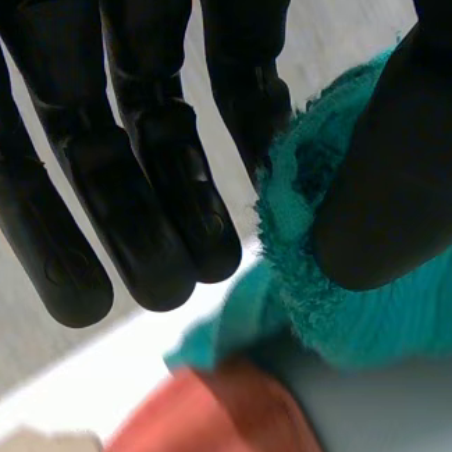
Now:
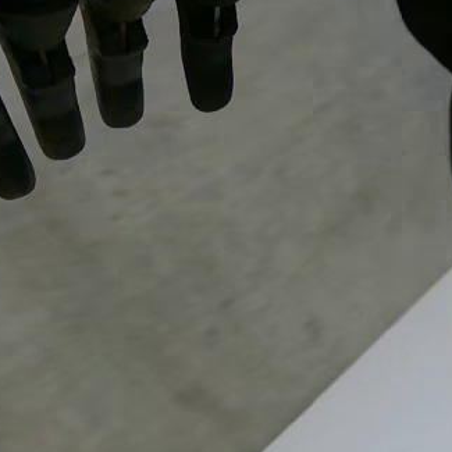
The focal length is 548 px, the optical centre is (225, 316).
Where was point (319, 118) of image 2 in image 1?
out of view
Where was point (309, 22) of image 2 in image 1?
out of view
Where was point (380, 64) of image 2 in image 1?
out of view
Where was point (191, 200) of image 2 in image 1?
out of view
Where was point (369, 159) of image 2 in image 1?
out of view
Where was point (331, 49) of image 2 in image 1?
out of view
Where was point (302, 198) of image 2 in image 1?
out of view
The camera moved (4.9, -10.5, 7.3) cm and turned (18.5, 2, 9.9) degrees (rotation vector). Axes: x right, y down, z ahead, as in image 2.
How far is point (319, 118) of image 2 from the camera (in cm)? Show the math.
Same point in image 1: out of view, so can't triangulate
Depth by eye ≈ 76.1 cm
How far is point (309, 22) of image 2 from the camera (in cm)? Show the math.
Same point in image 1: out of view, so can't triangulate
Depth by eye ≈ 77.7 cm
